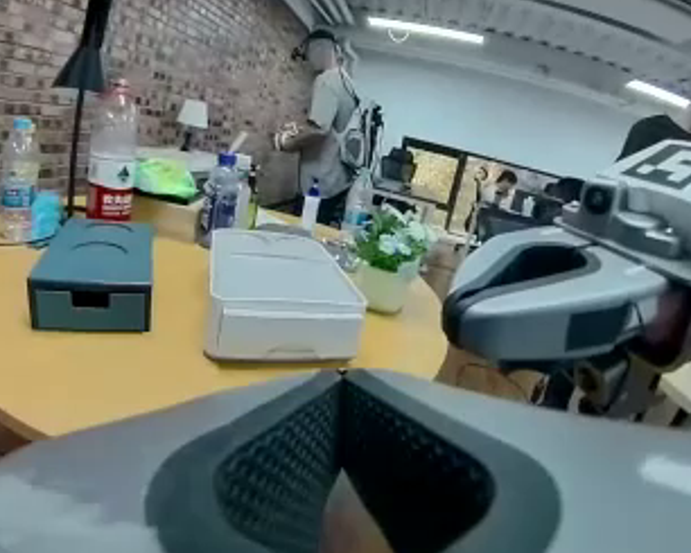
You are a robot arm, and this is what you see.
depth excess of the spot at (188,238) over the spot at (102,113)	219 mm.
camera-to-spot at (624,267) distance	132 mm.
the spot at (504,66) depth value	3015 mm.
